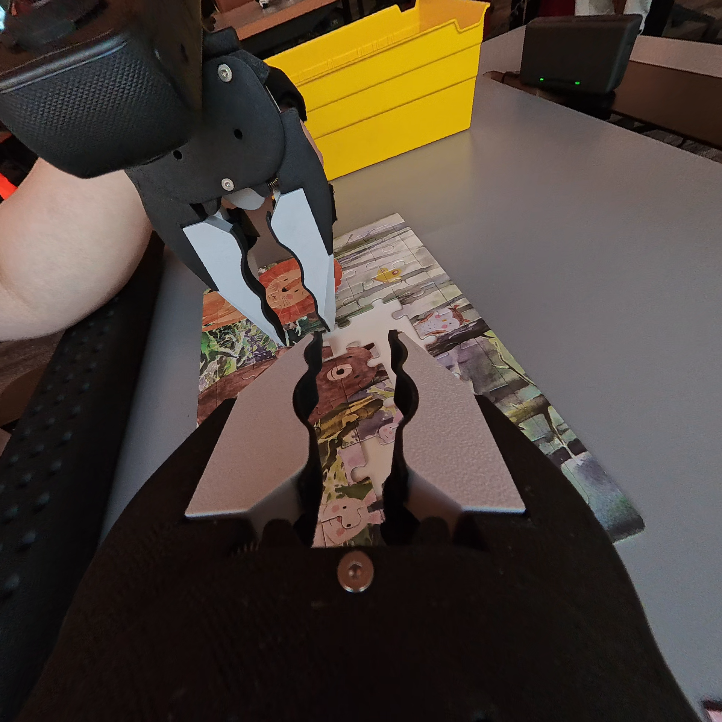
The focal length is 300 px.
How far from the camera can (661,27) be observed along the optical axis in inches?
59.80

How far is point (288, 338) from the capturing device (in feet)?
0.805

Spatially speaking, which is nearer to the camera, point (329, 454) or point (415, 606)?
point (415, 606)

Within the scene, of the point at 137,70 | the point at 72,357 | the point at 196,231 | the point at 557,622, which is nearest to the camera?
the point at 557,622

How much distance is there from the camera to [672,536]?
12.4 cm

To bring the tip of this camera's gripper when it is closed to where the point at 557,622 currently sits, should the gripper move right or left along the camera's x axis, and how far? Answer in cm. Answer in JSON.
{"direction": "right", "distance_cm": 3.0}

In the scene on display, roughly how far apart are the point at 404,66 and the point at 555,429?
14.82 inches

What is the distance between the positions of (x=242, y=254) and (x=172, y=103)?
0.109 meters

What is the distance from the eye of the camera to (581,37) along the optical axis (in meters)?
0.329

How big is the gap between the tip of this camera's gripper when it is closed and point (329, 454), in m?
0.076

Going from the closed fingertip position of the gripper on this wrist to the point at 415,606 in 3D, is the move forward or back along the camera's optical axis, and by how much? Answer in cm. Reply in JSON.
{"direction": "back", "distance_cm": 10.7}

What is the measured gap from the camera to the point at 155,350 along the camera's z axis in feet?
0.922

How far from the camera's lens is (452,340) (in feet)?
0.675

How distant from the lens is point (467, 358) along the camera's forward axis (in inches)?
7.66

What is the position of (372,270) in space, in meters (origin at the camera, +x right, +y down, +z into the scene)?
(0.010, -0.080, 0.269)

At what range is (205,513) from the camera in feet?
0.206

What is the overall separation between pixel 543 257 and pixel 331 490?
0.223m

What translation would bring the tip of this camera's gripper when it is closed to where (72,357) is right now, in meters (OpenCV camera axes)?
(-0.257, 0.010, 0.118)

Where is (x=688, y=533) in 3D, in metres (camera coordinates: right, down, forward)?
(0.134, 0.070, 0.124)

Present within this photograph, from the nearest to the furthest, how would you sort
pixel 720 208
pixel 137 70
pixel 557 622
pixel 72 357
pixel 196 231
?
pixel 557 622 < pixel 137 70 < pixel 196 231 < pixel 720 208 < pixel 72 357

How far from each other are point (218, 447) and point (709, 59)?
597mm

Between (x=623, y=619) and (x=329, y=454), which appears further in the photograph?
(x=329, y=454)

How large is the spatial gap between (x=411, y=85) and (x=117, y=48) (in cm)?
36.6

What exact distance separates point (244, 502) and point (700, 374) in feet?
0.724

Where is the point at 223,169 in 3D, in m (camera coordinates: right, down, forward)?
(-0.068, -0.094, 0.149)

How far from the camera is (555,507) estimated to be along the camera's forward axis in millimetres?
64

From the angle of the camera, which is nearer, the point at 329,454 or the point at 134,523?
the point at 134,523
